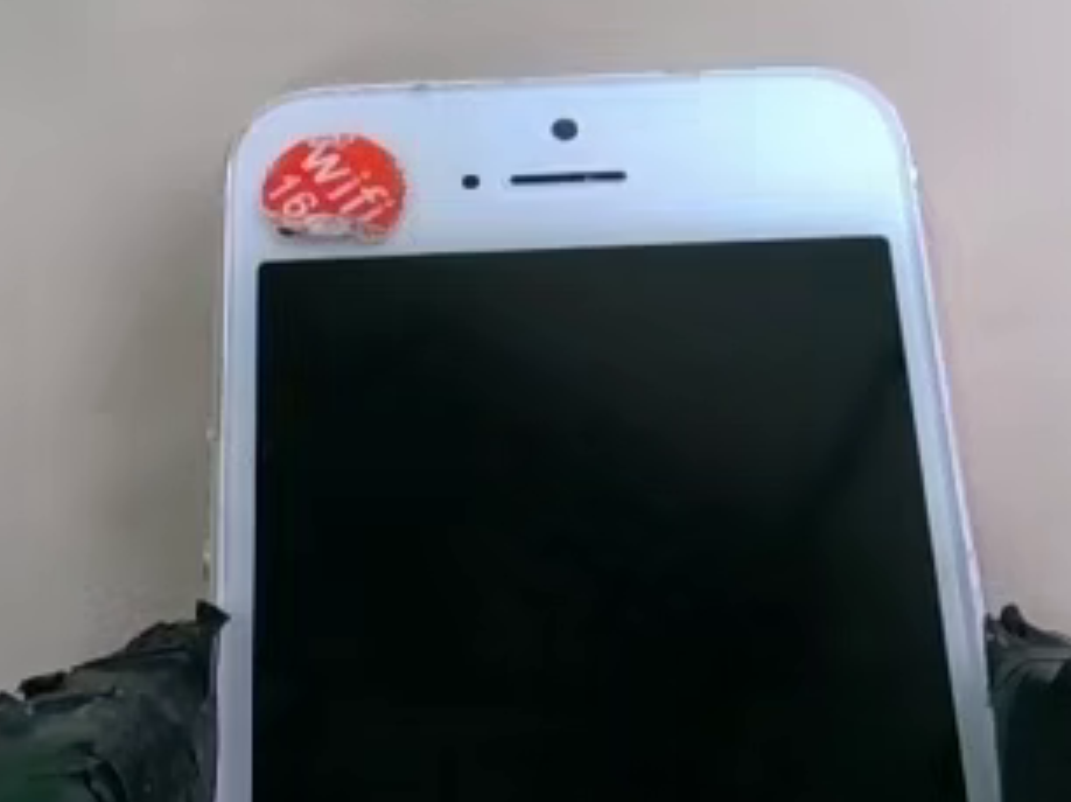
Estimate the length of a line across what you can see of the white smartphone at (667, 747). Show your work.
True span ≈ 5.3 cm
Edge pixels: (222, 747), (992, 747)
Apparent span = 992 - 222 = 770 px
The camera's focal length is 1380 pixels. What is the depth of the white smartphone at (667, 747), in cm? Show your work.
Distance from the camera = focal length * true span / apparent span = 1380 * 5.3 / 770 = 9.5 cm
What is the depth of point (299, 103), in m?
0.114
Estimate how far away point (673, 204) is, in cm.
11.3
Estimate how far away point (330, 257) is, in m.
0.111
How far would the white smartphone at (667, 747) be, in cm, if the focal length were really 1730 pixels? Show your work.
Distance from the camera = focal length * true span / apparent span = 1730 * 5.3 / 770 = 11.9 cm
